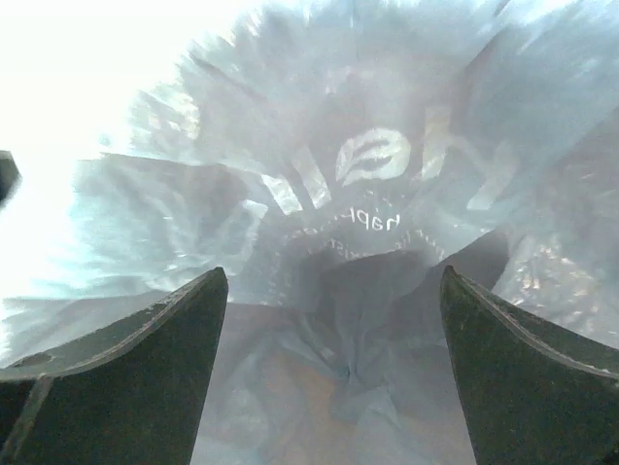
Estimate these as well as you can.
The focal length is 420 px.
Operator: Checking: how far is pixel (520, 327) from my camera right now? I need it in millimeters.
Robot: Its depth is about 90 millimeters.
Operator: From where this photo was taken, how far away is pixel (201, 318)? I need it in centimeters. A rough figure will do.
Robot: I'd say 12 centimeters.
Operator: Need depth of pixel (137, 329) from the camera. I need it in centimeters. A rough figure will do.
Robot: The depth is 9 centimeters.
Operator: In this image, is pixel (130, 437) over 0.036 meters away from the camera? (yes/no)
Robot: Yes.
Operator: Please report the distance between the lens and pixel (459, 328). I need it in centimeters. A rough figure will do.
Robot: 13 centimeters.
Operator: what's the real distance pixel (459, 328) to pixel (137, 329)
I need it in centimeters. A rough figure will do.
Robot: roughly 9 centimeters
